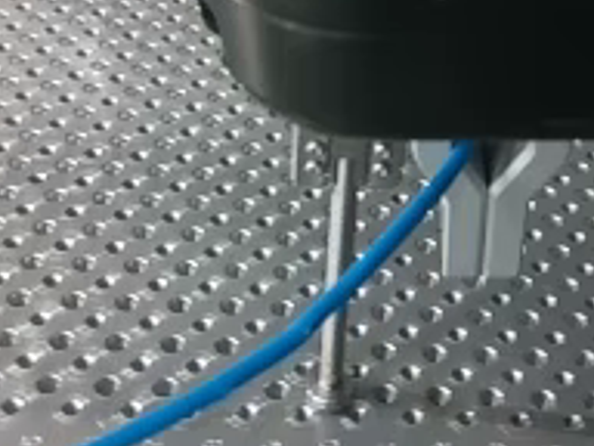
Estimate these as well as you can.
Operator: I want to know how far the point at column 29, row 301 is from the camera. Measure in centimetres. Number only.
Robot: 37.8
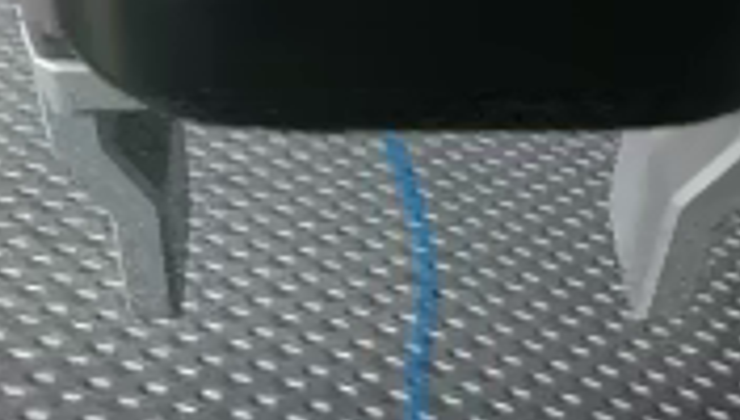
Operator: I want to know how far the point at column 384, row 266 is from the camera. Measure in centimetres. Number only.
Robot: 54.9
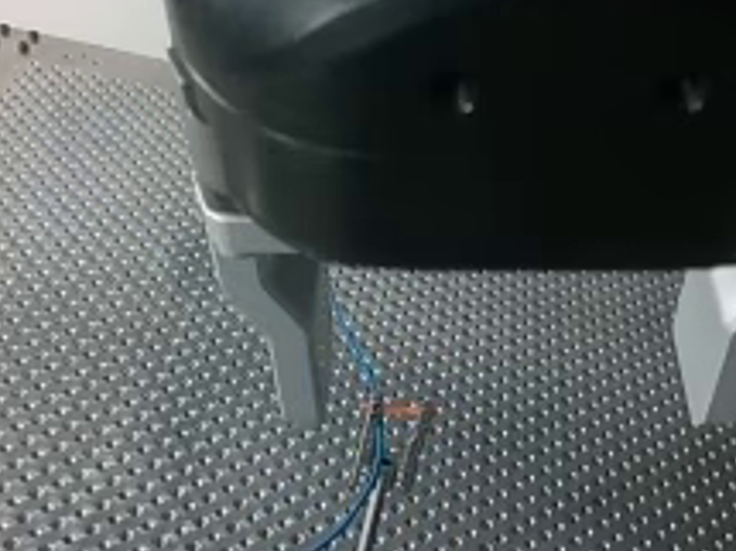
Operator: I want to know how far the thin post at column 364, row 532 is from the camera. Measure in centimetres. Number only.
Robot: 57.8
